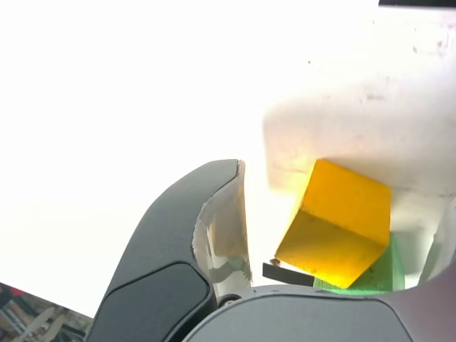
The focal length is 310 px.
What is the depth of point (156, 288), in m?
0.069
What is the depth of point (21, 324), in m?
3.140
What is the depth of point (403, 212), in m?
0.161
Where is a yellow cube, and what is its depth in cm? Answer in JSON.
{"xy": [337, 235], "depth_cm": 13.3}
